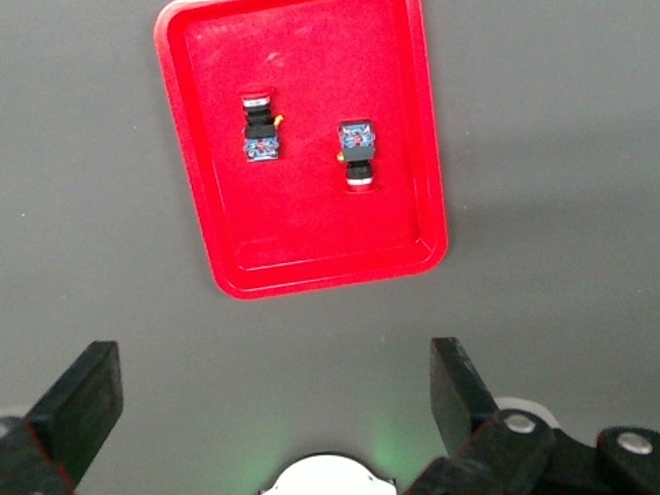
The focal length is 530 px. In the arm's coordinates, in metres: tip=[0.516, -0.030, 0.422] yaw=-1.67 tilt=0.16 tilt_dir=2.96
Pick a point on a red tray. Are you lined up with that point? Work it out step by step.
Red tray: pixel (329, 40)
Spot straight below the gripper: (306, 134)
Offset right in the picture ≈ 0.025 m
Offset up in the picture ≈ 0.099 m
Picture right, in the arm's axes = (cos(yaw), sin(yaw)) = (cos(-1.67), sin(-1.67)) = (-0.099, -0.995)
Picture up, in the arm's axes = (-sin(yaw), cos(yaw)) = (0.995, -0.099)
Move = offset right × picture right + offset up × picture up = 0.025 × (-0.099, -0.995) + 0.099 × (0.995, -0.099) = (0.096, -0.035) m
Goal = tip + move = (0.516, -0.030) + (0.096, -0.035) = (0.612, -0.065) m
Distance to move = √(0.096² + (-0.035)²) = 0.102 m
Lined up (within 0.02 m)? 0.102 ≥ 0.02, so no
